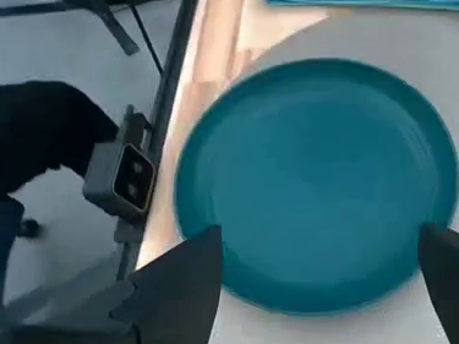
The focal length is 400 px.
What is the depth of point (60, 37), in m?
1.765
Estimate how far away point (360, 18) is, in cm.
37.9
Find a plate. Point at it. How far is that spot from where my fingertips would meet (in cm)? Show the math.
Where the fingertips would meet: pixel (321, 238), depth ≈ 10.9 cm
Plate: pixel (317, 168), depth ≈ 30.2 cm
Forward = object depth - fingertip depth = 30.2 - 10.9 = 19.3 cm
Right of the fingertips ≈ 1.6 cm
Down from the fingertips ≈ -2.0 cm
Straight-line distance = sqrt(forward^2 + right^2 + down^2) = sqrt(19.3^2 + 1.6^2 + (-2.0)^2) = 19.5 cm
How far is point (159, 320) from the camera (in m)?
0.064
